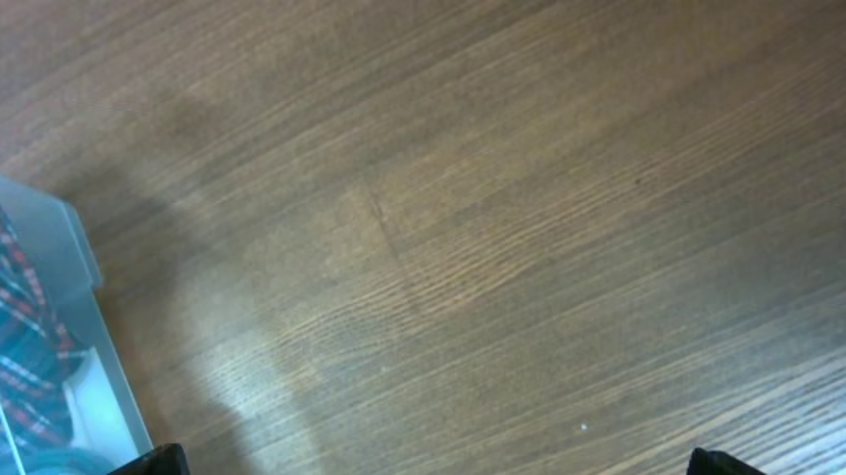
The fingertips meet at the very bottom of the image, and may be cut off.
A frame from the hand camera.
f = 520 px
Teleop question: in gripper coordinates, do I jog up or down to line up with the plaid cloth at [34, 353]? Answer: To aim directly at the plaid cloth at [34, 353], the end effector must shift, in its own frame, down.
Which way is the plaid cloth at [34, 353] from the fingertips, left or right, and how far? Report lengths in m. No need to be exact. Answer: The TCP must translate sideways to align with the plaid cloth at [34, 353], by 0.23 metres to the left.
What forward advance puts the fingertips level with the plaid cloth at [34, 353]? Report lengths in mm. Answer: For the fingertips to be even with the plaid cloth at [34, 353], the arm must advance 163 millimetres.
